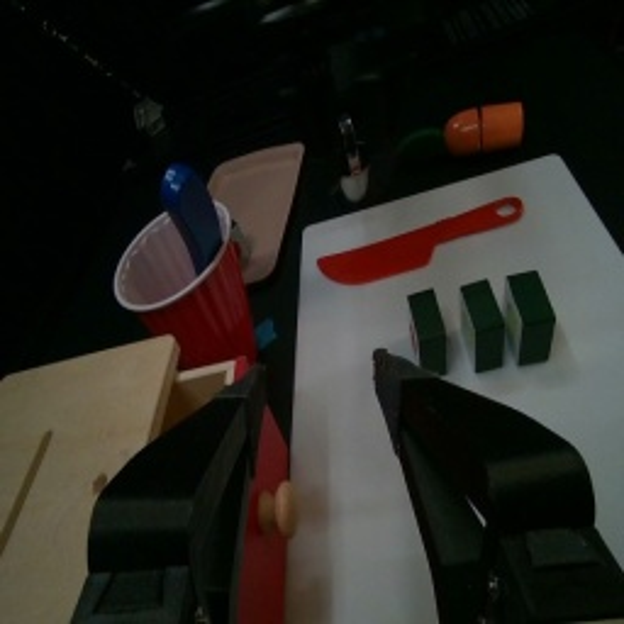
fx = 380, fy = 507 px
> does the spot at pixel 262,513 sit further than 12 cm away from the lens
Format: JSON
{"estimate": true}
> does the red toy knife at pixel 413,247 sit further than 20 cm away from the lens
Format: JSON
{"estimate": true}
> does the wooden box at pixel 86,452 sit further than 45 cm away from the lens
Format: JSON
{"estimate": false}
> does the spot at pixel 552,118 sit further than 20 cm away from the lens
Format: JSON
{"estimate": true}
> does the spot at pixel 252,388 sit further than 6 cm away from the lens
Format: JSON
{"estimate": true}
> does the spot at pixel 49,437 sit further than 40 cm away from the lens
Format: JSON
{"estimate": false}
